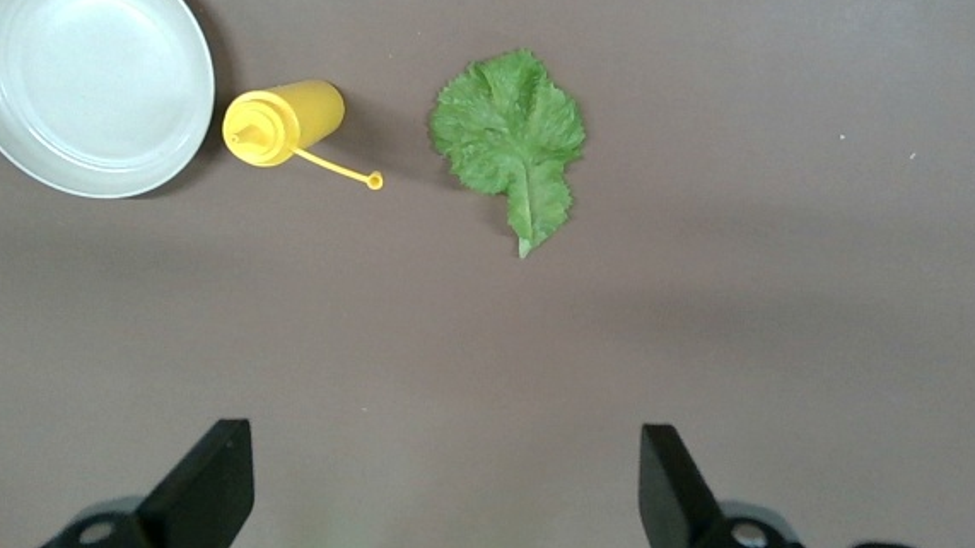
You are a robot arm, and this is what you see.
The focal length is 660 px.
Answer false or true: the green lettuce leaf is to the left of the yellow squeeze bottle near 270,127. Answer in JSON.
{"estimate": "false"}

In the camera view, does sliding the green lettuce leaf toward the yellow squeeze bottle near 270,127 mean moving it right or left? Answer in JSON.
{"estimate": "left"}

